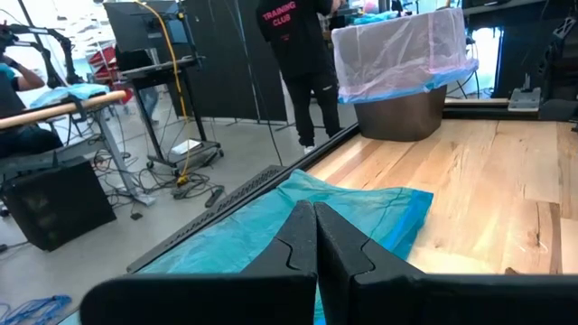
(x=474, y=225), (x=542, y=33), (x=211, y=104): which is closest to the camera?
(x=474, y=225)

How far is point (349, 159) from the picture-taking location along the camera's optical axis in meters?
0.581

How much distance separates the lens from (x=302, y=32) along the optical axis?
5.555 ft

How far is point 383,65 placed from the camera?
0.553m

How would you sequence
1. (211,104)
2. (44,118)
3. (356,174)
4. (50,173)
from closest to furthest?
(356,174) < (44,118) < (50,173) < (211,104)

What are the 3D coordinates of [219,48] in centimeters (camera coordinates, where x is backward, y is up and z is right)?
(-346.2, 139.5, -85.0)

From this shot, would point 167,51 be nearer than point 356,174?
No

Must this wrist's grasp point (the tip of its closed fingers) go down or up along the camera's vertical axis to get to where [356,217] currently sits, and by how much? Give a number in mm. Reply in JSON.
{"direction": "down", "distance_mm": 41}

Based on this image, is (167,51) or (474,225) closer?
(474,225)

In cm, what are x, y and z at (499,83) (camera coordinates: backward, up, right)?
(-109.1, 31.0, 78.6)

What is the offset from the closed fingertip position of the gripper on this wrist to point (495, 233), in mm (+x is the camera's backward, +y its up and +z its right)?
(-214, -57, 218)

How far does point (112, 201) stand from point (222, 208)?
2456 millimetres

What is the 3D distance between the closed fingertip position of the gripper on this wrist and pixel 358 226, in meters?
0.232

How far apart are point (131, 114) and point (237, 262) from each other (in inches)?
160.12

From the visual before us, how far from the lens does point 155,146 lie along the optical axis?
9.072 ft

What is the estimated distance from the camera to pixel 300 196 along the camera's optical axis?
1.384 ft

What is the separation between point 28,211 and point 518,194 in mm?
2476

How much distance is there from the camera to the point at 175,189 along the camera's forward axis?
255.1cm

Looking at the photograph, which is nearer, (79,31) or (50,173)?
(50,173)

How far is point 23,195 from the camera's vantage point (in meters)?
1.809

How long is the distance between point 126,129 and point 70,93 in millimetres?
2201

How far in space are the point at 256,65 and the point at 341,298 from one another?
3.487m

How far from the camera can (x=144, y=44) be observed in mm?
2397

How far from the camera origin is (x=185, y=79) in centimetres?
273.8

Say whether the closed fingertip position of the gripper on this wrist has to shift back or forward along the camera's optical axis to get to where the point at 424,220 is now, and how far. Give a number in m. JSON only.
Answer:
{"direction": "forward", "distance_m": 0.234}

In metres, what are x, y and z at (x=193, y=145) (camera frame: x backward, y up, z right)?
(-3.119, 0.212, -1.043)

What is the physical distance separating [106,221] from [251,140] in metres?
1.665
